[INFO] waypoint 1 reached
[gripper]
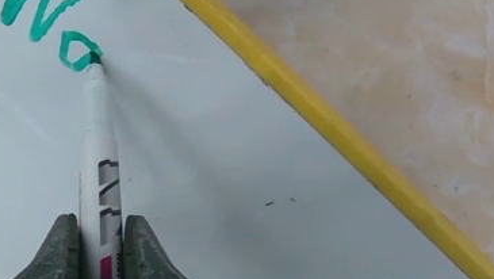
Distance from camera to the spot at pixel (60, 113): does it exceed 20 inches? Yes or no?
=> No
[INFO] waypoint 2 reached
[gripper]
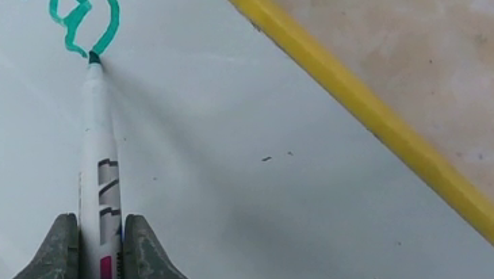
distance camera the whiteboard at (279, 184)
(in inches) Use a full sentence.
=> From the viewpoint of this photo, the whiteboard at (279, 184) is 6.5 inches away.
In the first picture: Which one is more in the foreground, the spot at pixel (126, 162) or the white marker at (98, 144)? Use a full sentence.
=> Comparing the spot at pixel (126, 162) with the white marker at (98, 144), the nearer to the camera is the white marker at (98, 144).
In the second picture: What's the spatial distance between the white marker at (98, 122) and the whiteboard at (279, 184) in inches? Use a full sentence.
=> The segment joining the white marker at (98, 122) and the whiteboard at (279, 184) has a length of 2.1 inches.
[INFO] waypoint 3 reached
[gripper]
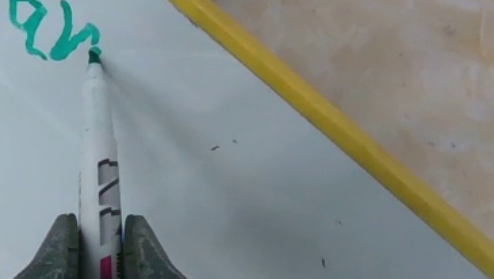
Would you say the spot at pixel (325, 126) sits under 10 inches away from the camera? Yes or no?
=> Yes
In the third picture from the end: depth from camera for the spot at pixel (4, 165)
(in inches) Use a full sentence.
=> The spot at pixel (4, 165) sits 8.2 inches from the camera.
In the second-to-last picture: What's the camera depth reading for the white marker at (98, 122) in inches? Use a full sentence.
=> The camera's distance to the white marker at (98, 122) comes out to 6.0 inches.
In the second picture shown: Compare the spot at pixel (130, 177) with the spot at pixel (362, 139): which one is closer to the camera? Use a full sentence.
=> Of the two, the spot at pixel (130, 177) and the spot at pixel (362, 139), the one nearest the camera is the spot at pixel (362, 139).
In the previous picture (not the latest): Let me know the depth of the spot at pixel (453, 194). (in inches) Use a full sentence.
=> The camera is separated from the spot at pixel (453, 194) by 5.8 inches.
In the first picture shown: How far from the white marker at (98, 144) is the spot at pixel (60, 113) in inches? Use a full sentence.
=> The spot at pixel (60, 113) and the white marker at (98, 144) sit about 2.0 inches from each other.
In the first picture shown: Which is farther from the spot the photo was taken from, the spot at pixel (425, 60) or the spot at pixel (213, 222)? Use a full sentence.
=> Comparing the spot at pixel (425, 60) with the spot at pixel (213, 222), the object at greater depth is the spot at pixel (425, 60).
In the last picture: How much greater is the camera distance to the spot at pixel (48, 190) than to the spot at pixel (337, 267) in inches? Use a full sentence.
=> Along the depth axis, the spot at pixel (48, 190) lies beyond the spot at pixel (337, 267) by 1.4 inches.
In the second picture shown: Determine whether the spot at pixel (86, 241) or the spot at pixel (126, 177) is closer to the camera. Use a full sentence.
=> Weighing the spot at pixel (86, 241) against the spot at pixel (126, 177) for camera distance, the nearer is the spot at pixel (86, 241).
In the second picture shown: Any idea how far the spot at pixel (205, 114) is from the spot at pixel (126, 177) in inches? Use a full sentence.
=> The spot at pixel (205, 114) and the spot at pixel (126, 177) sit about 1.7 inches from each other.
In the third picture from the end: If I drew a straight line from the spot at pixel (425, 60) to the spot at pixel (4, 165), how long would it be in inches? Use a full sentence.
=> The spot at pixel (4, 165) lies at a distance from the spot at pixel (425, 60) of about 10.2 inches.
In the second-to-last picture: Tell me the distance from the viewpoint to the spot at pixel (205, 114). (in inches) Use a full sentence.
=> Measured from the camera, the spot at pixel (205, 114) is 6.4 inches away.
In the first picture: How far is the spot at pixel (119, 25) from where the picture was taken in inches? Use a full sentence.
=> Relative to the camera, the spot at pixel (119, 25) sits at a depth of 6.4 inches.
